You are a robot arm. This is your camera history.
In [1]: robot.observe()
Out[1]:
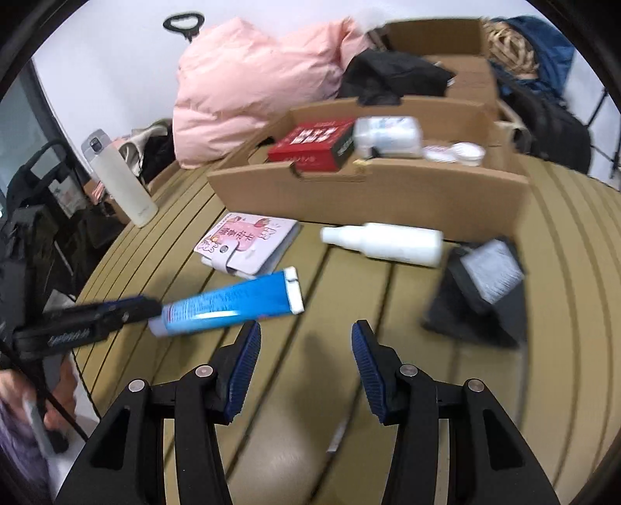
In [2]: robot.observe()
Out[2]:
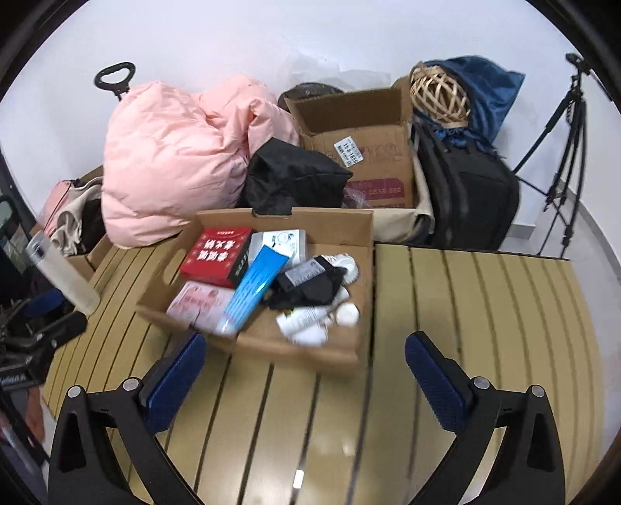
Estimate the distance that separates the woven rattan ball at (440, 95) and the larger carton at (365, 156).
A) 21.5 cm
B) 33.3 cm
B

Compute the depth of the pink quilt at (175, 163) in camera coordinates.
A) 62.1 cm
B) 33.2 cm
B

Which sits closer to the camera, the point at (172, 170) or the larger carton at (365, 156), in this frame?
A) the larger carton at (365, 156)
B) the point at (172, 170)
B

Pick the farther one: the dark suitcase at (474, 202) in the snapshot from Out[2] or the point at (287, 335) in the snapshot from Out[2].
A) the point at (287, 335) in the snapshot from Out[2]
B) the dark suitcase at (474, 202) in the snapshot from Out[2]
B

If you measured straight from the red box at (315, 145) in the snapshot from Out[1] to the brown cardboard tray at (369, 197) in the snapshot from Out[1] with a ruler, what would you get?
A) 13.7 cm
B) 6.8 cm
A

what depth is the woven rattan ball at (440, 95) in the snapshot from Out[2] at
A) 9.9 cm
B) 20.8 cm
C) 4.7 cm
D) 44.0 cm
D

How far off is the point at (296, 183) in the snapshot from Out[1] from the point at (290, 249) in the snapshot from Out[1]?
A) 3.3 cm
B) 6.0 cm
B

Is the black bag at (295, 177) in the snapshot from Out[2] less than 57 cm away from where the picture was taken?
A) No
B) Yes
B

